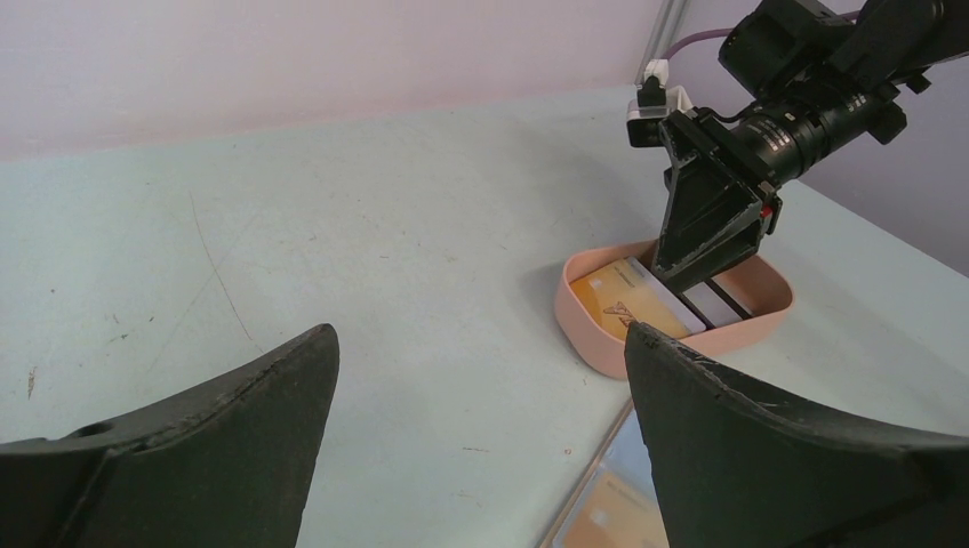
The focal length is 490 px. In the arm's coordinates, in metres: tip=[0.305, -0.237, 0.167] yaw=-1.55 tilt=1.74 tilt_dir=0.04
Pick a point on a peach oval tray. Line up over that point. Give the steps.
Peach oval tray: pixel (752, 280)
Going straight down, the gripper lands at: (438, 544)
Offset right in the image ≈ 0.250 m
Offset up in the image ≈ 0.211 m
Image right, in the arm's axes = (cos(yaw), sin(yaw)) = (cos(-1.55), sin(-1.55)) = (0.021, -1.000)
Image up, in the arm's axes = (-sin(yaw), cos(yaw)) = (1.000, 0.021)
Move = offset right * image right + offset up * image up = 0.250 * (0.021, -1.000) + 0.211 * (1.000, 0.021) = (0.216, -0.246) m
Goal = tip + move = (0.305, -0.237) + (0.216, -0.246) = (0.521, -0.483) m
Distance to move = sqrt(0.216^2 + (-0.246)^2) = 0.327 m
Lined up before moving (within 0.02 m)? 0.327 >= 0.02, so no
